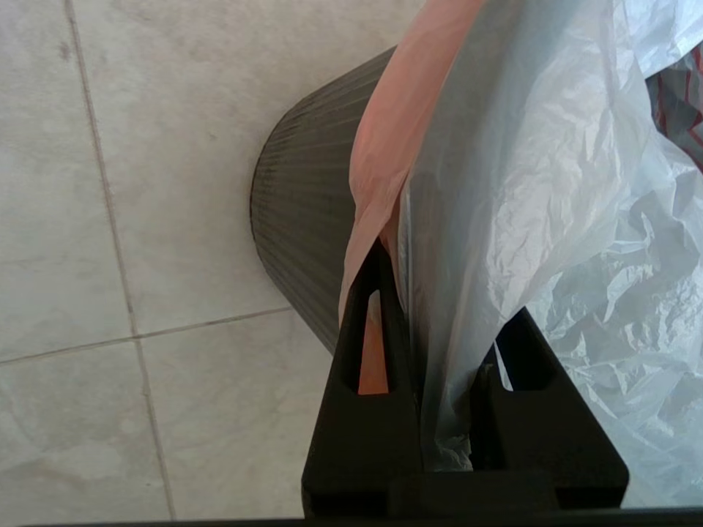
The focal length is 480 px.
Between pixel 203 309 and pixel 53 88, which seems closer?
pixel 53 88

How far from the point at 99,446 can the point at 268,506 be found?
0.148m

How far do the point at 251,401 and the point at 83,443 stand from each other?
12.1 centimetres

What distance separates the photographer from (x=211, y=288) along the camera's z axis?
37.0cm

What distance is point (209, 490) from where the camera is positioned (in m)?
0.398

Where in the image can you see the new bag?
(575, 220)

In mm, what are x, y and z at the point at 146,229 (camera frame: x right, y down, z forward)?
(-144, -24, 347)

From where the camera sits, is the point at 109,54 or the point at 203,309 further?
the point at 203,309

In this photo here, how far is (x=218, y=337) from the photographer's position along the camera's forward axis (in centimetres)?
37.7

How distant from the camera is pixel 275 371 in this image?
1.309 ft

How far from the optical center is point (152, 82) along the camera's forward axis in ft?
1.087

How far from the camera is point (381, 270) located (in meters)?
0.110

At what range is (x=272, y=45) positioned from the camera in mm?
354

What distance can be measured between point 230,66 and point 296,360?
0.764ft

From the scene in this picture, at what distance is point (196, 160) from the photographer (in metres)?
0.350

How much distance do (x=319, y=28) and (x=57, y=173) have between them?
209 mm

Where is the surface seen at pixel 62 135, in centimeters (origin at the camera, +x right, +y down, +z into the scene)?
(-18.6, -8.3, 32.0)

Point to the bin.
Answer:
(298,204)

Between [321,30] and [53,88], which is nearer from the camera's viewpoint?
[53,88]
